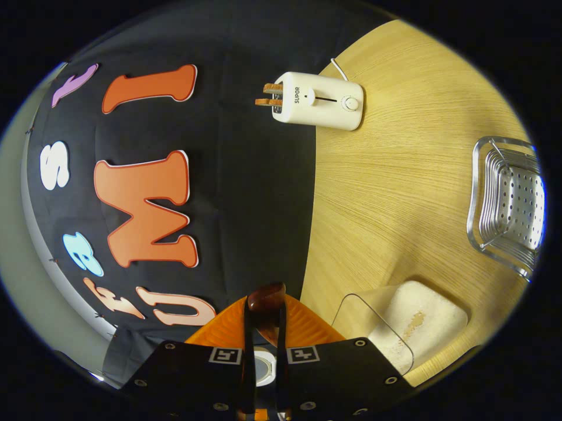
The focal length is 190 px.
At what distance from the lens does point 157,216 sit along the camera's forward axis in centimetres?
43.5

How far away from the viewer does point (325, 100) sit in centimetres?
27.4

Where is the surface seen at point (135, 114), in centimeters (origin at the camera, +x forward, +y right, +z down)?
(33.0, -38.9, -31.0)

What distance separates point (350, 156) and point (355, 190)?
90 mm

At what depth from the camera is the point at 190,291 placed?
21.83 inches

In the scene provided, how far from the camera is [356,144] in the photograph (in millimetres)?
366

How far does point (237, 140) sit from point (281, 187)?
0.197 meters

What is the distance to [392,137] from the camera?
0.846 feet

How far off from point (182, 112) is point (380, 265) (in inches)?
24.11

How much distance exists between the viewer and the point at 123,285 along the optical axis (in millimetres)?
497

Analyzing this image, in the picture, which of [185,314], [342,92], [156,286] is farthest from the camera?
[185,314]

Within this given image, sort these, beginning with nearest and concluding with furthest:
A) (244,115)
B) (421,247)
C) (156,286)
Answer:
(421,247), (244,115), (156,286)

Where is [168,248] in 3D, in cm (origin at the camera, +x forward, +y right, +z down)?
(47.6, -33.3, 13.0)

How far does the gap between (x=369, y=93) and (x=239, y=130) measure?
0.338 m

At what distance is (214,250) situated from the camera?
52.6 centimetres

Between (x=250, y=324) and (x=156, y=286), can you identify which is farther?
(x=156, y=286)

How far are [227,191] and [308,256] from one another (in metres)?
0.386

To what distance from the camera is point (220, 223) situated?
509mm

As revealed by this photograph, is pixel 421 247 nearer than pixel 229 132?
Yes

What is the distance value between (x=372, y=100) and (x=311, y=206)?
15.84 inches

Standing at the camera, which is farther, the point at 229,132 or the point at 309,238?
the point at 309,238

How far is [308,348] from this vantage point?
6.3 cm

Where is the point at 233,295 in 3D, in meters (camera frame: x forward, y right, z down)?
(0.610, -0.168, 0.359)
